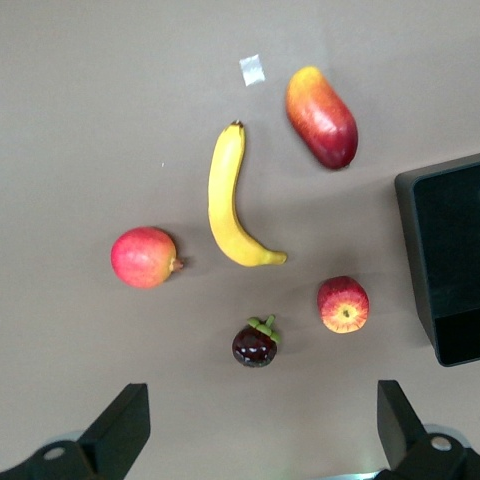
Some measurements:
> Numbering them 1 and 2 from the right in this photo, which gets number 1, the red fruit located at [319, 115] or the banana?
the red fruit
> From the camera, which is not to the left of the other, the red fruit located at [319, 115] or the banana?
the red fruit
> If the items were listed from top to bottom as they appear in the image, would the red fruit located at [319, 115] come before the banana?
yes
